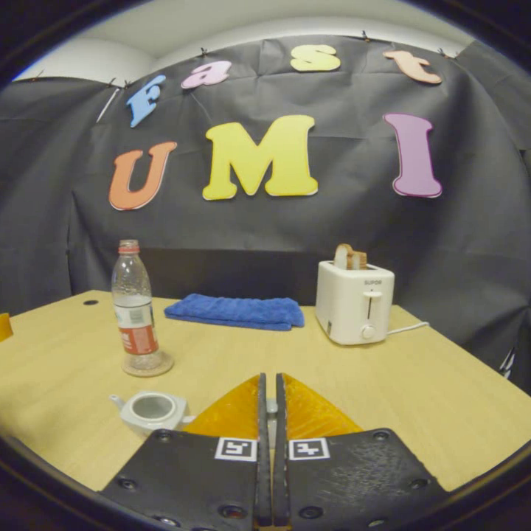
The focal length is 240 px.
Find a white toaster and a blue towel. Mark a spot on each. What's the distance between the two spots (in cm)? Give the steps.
White toaster: at (355, 290), depth ≈ 43.6 cm
Blue towel: at (273, 314), depth ≈ 63.0 cm
Difference across the image ≈ 16.6 cm
Depth difference = 63.0 - 43.6 = 19.4 cm
Total distance = √(difference across the image² + depth difference²) = √(16.6² + 19.4²) = 25.5 cm
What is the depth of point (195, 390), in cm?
31.5
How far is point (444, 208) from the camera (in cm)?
52.4
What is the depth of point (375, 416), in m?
0.25
